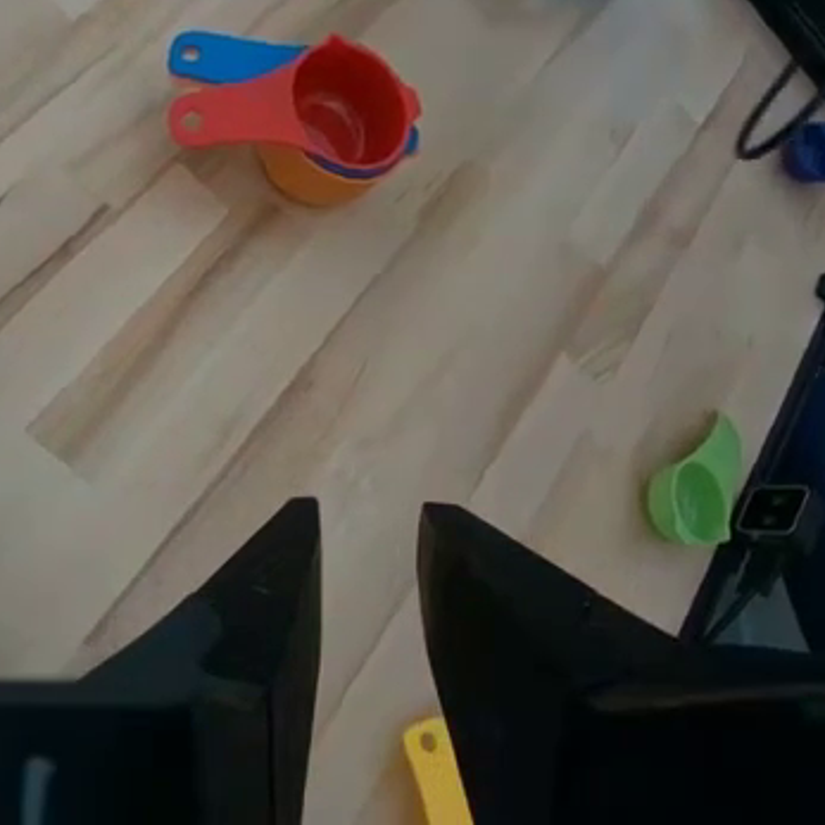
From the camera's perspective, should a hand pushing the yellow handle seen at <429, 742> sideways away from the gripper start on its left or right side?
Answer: Left
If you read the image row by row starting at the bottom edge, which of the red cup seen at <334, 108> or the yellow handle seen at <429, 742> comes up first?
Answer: The yellow handle
